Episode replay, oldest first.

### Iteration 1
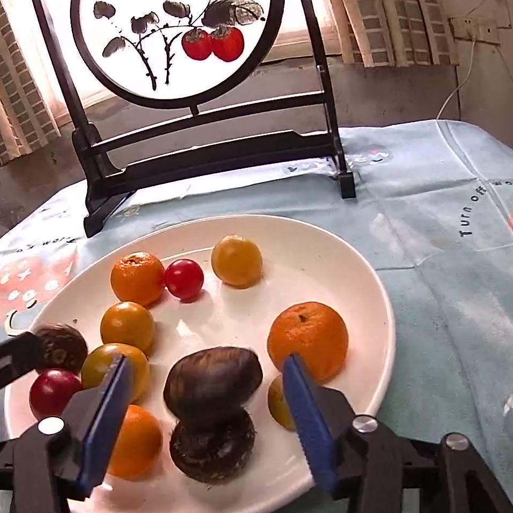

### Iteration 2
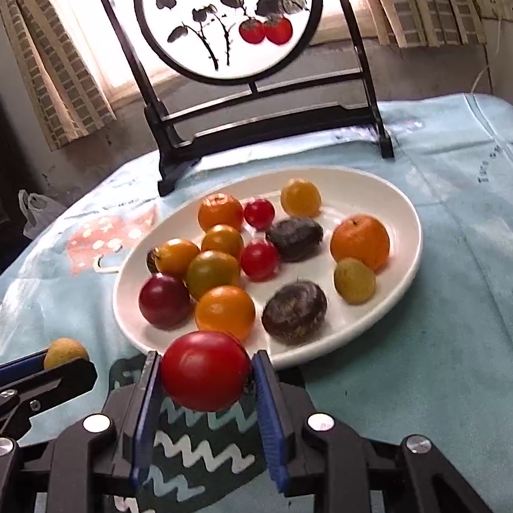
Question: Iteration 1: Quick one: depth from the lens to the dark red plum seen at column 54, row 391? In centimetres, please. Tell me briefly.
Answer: Estimated at 17.0 cm.

